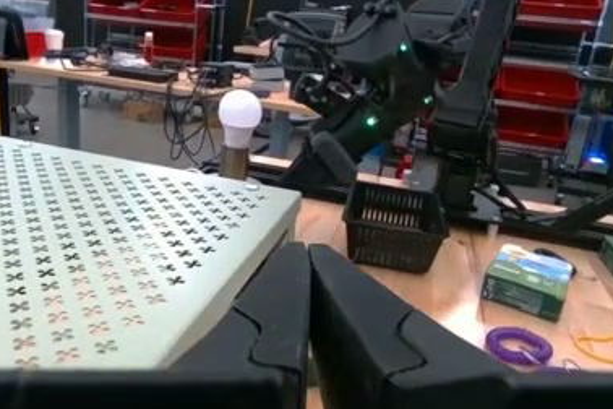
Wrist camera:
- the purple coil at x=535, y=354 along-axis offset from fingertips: 270 mm
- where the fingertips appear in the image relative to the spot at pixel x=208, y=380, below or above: Above
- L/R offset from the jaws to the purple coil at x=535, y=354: Right by 222 mm
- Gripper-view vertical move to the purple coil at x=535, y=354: Down
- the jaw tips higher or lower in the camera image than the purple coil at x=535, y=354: Higher
